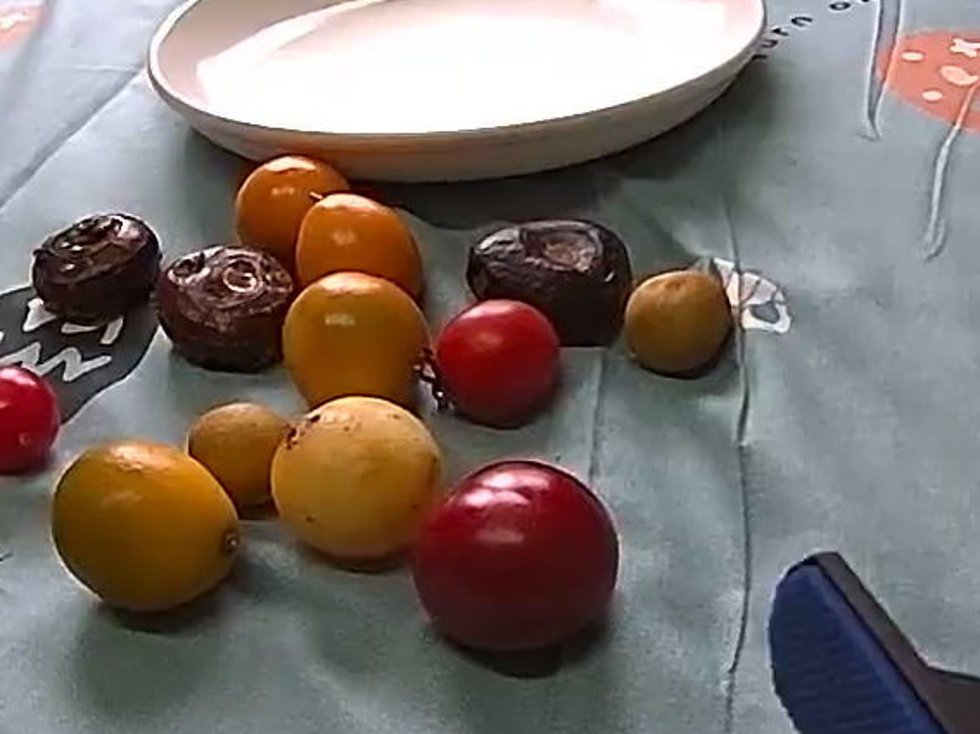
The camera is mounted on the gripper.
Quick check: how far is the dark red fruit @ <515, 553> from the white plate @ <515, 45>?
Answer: The vector from the dark red fruit @ <515, 553> to the white plate @ <515, 45> has a length of 30.9 cm.
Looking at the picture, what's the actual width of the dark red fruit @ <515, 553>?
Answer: The dark red fruit @ <515, 553> has a width of 4.0 cm.
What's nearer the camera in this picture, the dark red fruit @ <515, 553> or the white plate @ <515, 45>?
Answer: Looking at the dark red fruit @ <515, 553> and the white plate @ <515, 45>, what sits nearer the lens is the dark red fruit.
